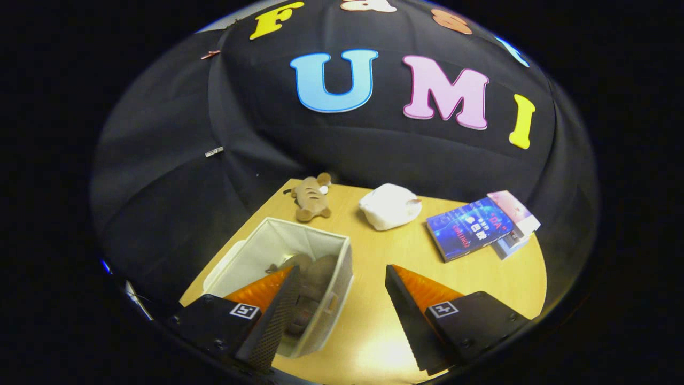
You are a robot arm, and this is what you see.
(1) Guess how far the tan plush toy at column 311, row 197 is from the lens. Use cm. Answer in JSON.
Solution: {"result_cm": 58.8}
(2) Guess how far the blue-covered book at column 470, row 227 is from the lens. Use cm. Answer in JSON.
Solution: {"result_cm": 42.3}
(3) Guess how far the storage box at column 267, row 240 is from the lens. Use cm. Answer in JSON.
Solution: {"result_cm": 35.3}
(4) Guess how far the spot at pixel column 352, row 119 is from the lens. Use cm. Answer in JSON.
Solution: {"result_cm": 60.6}
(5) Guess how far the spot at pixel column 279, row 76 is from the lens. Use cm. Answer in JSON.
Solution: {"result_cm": 51.8}
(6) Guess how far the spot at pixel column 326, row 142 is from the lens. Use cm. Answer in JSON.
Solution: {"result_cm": 69.4}
